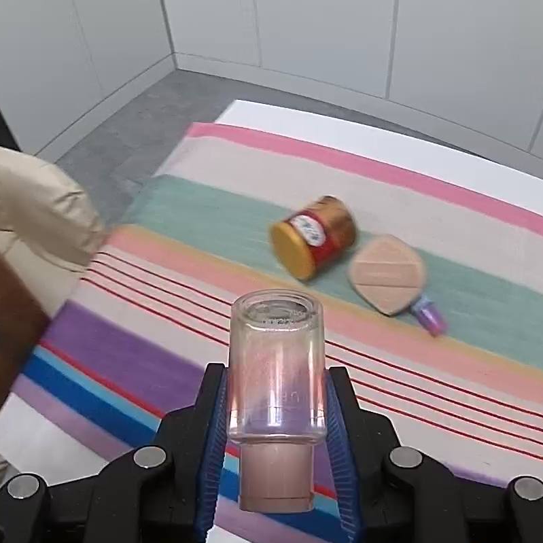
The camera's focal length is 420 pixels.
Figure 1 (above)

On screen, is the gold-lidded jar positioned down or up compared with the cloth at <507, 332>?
Up
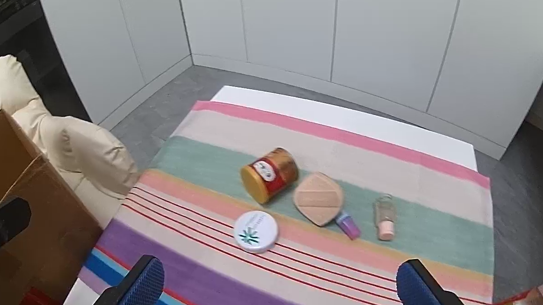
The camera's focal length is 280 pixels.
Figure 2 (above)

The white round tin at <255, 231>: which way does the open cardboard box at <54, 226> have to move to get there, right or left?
Right
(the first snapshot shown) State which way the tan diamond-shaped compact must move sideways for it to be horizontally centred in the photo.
Left
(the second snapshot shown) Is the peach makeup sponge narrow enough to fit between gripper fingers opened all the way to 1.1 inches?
Nope
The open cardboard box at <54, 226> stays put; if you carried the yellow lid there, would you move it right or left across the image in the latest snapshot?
Left
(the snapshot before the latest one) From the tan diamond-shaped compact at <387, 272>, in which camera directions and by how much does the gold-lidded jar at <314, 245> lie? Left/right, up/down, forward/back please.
Left: 2.4 inches / up: 0.9 inches / forward: 0.3 inches
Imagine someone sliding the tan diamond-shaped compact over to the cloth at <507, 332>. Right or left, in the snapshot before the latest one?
Right
